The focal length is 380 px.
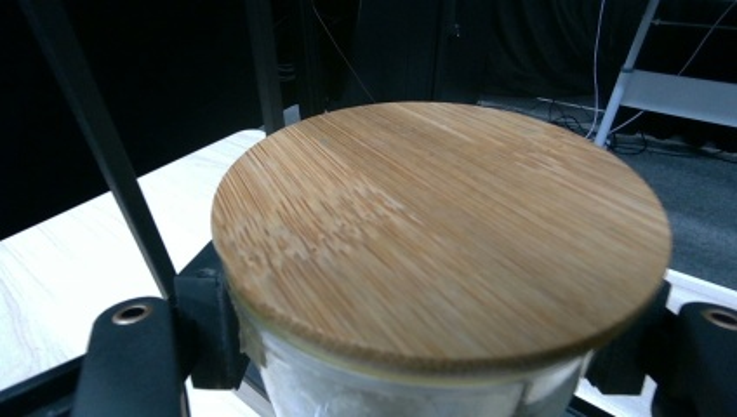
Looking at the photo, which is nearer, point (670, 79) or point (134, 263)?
point (134, 263)

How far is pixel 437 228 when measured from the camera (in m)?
0.072

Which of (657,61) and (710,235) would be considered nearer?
(710,235)

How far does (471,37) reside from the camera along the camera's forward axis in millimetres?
1611

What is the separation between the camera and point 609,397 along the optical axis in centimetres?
23.5

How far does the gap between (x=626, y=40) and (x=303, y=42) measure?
4.260 feet

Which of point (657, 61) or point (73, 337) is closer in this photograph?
point (73, 337)

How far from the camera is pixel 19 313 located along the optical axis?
0.292m

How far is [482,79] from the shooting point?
79.27 inches

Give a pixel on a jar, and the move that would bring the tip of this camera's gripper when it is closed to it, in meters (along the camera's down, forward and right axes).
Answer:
[438, 235], offset (-0.001, -0.042, 0.004)

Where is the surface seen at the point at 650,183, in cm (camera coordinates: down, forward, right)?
(-10.2, 154.8, 116.9)

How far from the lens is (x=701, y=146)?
5.698 feet

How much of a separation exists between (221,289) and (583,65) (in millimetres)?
2044

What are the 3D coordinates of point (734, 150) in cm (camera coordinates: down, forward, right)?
(-25.9, 168.1, 163.9)

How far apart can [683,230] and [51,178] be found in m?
1.943

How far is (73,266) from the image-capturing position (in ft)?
1.091

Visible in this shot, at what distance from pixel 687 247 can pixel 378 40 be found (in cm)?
132.9

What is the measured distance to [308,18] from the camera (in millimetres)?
1395
